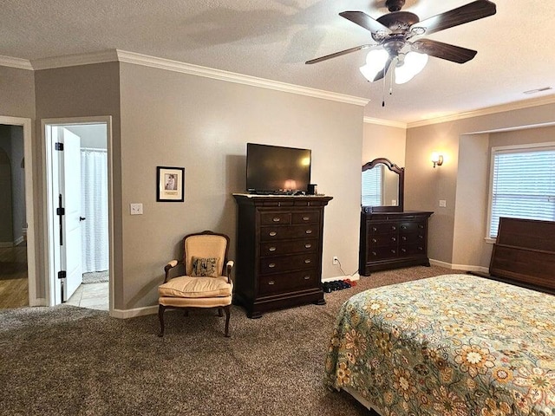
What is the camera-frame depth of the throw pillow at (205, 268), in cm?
347.9
